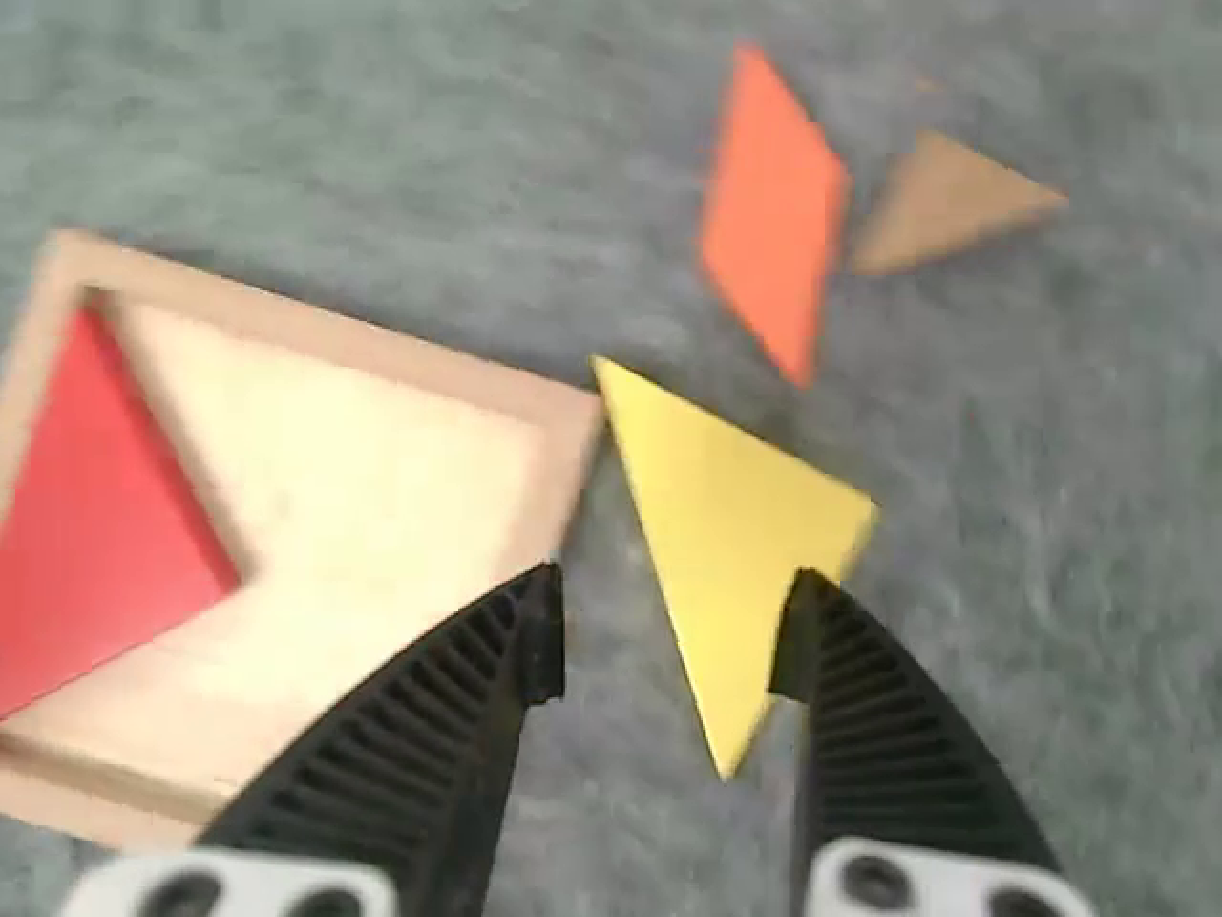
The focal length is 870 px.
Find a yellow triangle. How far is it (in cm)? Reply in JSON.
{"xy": [734, 526], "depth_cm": 18.5}
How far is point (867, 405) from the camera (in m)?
0.193
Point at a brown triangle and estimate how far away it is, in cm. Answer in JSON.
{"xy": [942, 201], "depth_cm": 19.1}
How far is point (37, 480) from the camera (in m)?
0.185
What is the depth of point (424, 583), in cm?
19.1
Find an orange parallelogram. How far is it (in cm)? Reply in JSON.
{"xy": [774, 205], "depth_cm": 18.6}
